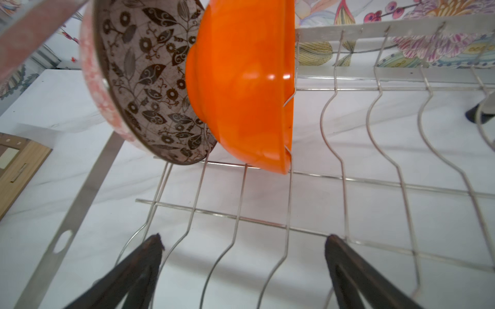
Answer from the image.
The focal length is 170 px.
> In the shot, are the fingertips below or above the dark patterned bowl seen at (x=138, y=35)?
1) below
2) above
1) below
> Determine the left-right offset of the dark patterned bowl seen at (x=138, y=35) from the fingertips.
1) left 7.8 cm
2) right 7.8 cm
1) left 7.8 cm
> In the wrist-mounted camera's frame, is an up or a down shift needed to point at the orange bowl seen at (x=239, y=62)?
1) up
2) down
1) up
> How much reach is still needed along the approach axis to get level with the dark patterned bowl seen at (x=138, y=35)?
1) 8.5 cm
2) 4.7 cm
1) 8.5 cm
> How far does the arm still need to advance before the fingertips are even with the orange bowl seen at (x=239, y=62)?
1.4 cm
